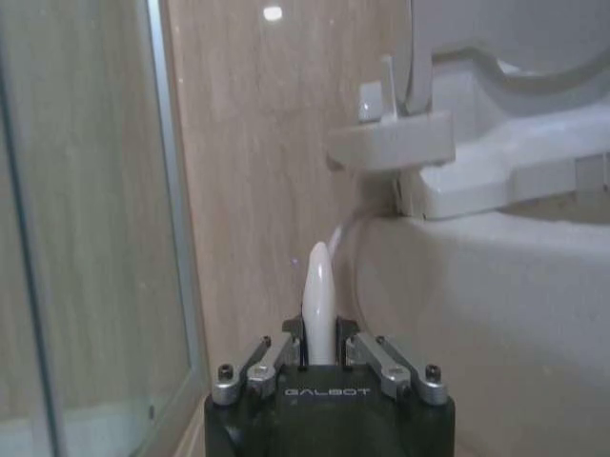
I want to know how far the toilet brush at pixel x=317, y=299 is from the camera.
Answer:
0.187 meters
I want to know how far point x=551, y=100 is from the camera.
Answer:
0.384 meters
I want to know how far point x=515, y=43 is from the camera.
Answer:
0.354 meters
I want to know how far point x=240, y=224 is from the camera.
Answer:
0.692 meters
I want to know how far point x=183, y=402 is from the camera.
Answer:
0.645 meters
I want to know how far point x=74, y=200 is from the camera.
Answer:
0.414 meters
